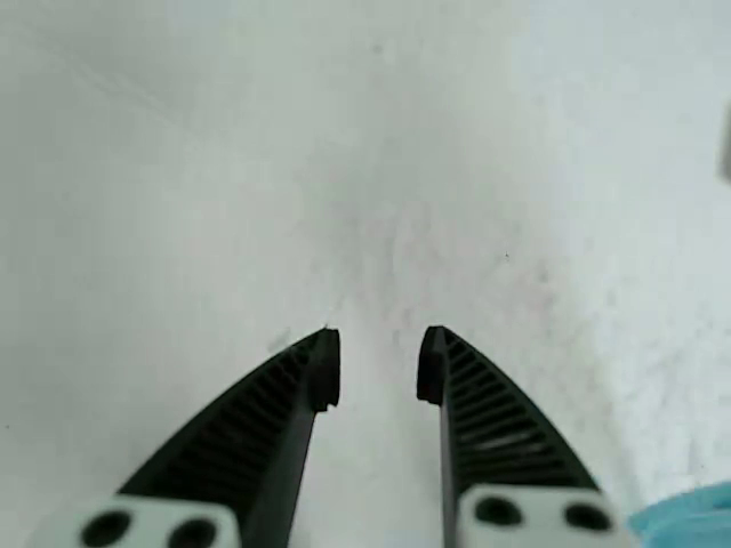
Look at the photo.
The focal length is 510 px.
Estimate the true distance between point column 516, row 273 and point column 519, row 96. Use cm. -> Straight line: 11.2 centimetres.
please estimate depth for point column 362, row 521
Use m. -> 0.300 metres or so.
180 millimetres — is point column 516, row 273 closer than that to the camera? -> no
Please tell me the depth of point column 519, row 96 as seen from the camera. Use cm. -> It's about 32.6 centimetres away.
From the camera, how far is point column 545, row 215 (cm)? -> I'd estimate 32.1 centimetres.
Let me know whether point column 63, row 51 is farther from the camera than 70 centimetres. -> no
